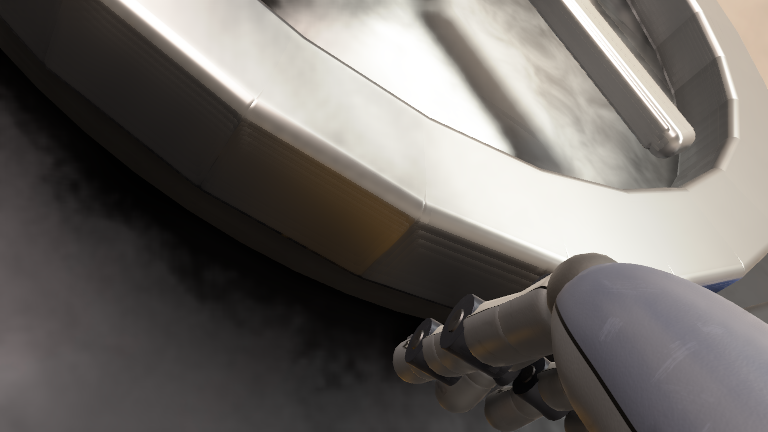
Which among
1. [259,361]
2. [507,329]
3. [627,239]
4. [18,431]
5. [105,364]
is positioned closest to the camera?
[507,329]

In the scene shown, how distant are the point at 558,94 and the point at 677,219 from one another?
0.233m

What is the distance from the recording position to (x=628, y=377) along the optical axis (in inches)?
4.07

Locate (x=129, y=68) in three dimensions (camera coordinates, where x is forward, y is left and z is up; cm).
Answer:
(39.0, 13.7, 7.9)

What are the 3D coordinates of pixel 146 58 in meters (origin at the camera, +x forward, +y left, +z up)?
(0.382, 0.125, 0.083)

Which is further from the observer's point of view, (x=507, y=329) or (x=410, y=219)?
(x=410, y=219)

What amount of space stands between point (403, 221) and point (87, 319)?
7.34 inches

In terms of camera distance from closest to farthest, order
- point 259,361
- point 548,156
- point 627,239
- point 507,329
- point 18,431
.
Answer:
point 507,329 → point 18,431 → point 259,361 → point 627,239 → point 548,156

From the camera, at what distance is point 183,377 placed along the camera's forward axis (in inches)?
16.54

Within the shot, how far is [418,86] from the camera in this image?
0.620 meters

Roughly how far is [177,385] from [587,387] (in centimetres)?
34.6

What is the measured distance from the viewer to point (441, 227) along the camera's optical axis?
416 mm

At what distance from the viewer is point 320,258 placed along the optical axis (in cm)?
47.4

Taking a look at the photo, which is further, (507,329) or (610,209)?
(610,209)

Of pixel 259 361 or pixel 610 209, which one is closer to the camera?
pixel 259 361

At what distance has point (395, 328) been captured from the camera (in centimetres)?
53.0

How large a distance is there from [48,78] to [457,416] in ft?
1.152

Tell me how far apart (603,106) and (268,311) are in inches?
19.21

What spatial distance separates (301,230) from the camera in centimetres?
43.2

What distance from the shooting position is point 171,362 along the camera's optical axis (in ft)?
1.382

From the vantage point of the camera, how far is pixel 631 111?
2.102 feet

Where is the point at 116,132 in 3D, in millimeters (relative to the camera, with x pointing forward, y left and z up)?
(447, 165, 52)

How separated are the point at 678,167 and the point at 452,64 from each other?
1.018ft
